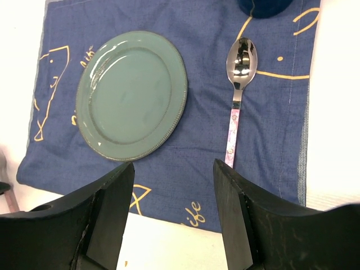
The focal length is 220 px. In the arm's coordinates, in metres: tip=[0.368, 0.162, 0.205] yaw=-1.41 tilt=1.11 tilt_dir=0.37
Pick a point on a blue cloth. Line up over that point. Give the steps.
Blue cloth: at (203, 113)
Spot straight below the gripper: (226, 172)
Gap right in the picture ~ -0.028 m
Gap up in the picture ~ 0.084 m
Picture right, in the arm's axes = (cos(yaw), sin(yaw)) = (cos(-1.41), sin(-1.41)) = (0.160, -0.987)
Picture up, in the arm's axes = (-sin(yaw), cos(yaw)) = (0.987, 0.160)
Move = gap right * picture right + gap up * picture up = -0.028 * (0.160, -0.987) + 0.084 * (0.987, 0.160) = (0.078, 0.041) m
New position = tip + move = (0.368, 0.162) + (0.078, 0.041) = (0.446, 0.203) m
Distance to move = sqrt(0.078**2 + 0.041**2) = 0.088 m
Already lined up (within 0.02 m)? 0.088 >= 0.02, so no
